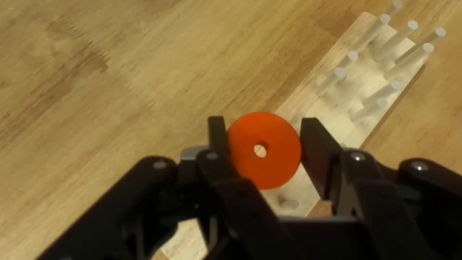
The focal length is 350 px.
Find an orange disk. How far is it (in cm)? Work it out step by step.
Position in the image: (260, 129)
Edge pixels: (260, 112), (269, 188)
Apparent size = √((269 - 260)² + (188 - 112)²) = 77 px
Physical size ≈ 3.6 cm
Depth = focal length × physical size / apparent size = 350 × 3.6 / 77 = 16.4 cm
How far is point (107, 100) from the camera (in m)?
0.245
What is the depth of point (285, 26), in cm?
26.5
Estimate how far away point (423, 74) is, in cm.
25.4
